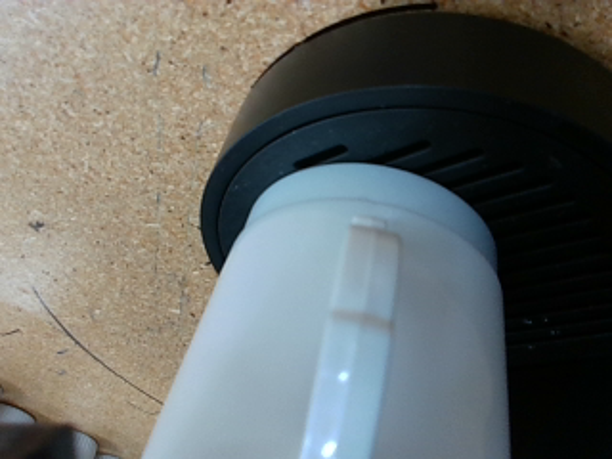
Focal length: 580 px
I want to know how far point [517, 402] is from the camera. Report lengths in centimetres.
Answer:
Approximately 17 cm
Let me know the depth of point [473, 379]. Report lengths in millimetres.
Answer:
Approximately 107 mm
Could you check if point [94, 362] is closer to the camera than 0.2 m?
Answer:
No
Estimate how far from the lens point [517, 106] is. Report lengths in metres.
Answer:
Approximately 0.11 m
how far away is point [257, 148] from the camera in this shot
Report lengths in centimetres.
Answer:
Approximately 13 cm
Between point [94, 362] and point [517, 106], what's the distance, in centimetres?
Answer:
Approximately 28 cm
